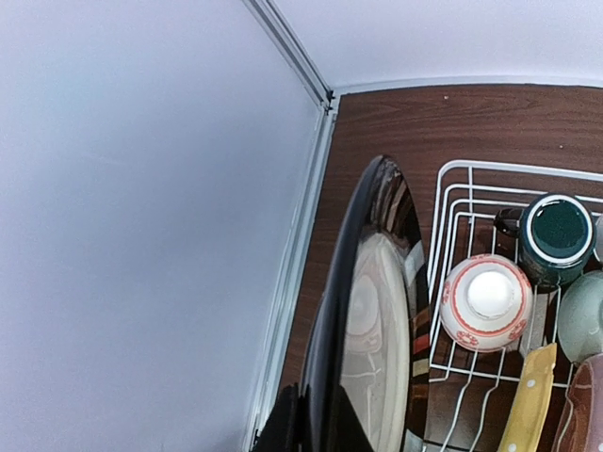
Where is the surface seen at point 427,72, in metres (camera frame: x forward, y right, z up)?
(0.499, 0.214, 0.297)

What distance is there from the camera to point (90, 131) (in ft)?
0.780

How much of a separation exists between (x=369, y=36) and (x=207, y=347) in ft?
1.782

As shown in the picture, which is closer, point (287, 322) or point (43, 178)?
point (43, 178)

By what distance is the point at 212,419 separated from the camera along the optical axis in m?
0.381

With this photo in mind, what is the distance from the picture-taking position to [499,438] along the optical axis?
0.274m

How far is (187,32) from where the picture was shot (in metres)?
0.319

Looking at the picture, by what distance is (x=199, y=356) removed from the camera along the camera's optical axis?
366mm

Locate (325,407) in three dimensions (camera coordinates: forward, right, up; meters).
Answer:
(0.070, 0.004, -0.042)

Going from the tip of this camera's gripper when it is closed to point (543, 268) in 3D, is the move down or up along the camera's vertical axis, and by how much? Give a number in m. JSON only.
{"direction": "up", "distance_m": 0.021}

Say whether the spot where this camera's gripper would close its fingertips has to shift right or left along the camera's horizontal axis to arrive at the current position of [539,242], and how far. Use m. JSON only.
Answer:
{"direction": "right", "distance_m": 0.217}

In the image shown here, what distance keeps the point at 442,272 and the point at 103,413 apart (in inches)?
16.86

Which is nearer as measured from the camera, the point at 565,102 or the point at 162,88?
the point at 162,88

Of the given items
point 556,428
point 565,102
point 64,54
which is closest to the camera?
point 64,54

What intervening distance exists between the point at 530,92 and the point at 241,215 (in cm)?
50.8

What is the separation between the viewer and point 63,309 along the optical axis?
0.221 m

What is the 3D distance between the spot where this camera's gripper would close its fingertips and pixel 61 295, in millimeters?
256

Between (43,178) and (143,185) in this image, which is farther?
(143,185)

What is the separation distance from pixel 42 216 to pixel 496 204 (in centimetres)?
50.9

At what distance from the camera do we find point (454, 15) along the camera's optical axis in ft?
1.223

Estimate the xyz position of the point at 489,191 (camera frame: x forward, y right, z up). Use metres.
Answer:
(0.388, 0.248, 0.060)

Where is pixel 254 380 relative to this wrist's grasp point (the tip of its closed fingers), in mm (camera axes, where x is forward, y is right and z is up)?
(358, -86, -172)

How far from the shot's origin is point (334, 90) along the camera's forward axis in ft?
1.956

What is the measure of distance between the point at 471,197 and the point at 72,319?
1.553ft

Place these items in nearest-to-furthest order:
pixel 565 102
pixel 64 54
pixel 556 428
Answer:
pixel 64 54 < pixel 556 428 < pixel 565 102

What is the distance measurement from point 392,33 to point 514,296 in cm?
43.8

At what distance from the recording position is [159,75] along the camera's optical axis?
11.69 inches
